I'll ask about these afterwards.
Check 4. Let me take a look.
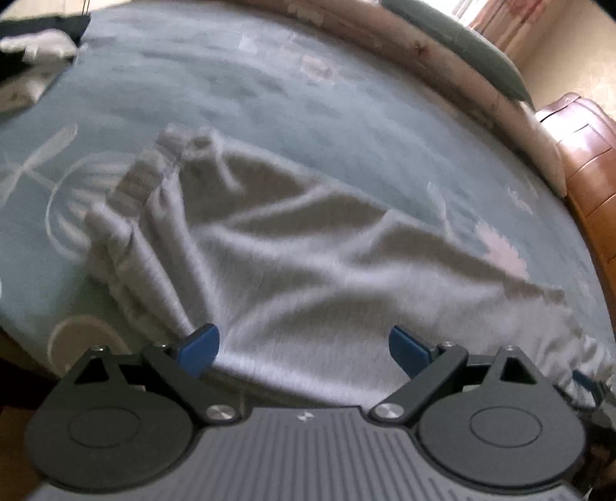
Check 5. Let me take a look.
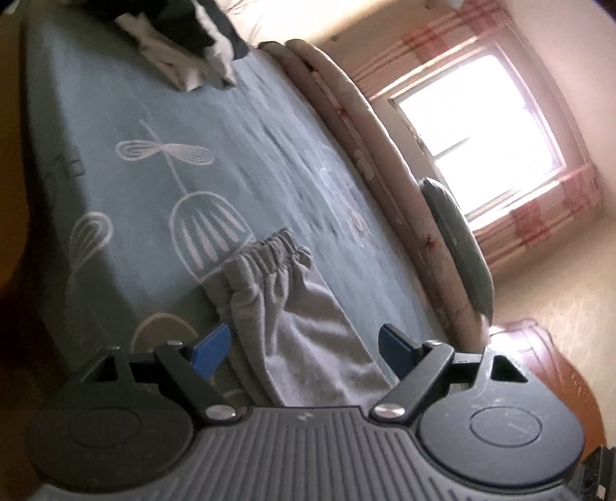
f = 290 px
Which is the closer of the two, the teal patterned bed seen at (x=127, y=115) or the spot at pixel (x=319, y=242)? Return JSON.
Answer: {"answer": "teal patterned bed seen at (x=127, y=115)"}
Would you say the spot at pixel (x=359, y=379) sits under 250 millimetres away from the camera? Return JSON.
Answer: {"answer": false}
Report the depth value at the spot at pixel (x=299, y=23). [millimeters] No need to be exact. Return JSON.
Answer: {"answer_mm": 1434}
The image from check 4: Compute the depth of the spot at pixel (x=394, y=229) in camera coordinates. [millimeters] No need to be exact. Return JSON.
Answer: {"answer_mm": 246}
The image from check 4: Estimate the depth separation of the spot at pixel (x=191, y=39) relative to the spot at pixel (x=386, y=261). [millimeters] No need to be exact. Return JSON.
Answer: {"answer_mm": 124}
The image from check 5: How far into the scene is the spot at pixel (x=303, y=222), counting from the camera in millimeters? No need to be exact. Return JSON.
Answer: {"answer_mm": 412}
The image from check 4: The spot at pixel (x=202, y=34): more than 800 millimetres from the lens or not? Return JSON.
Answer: {"answer": false}
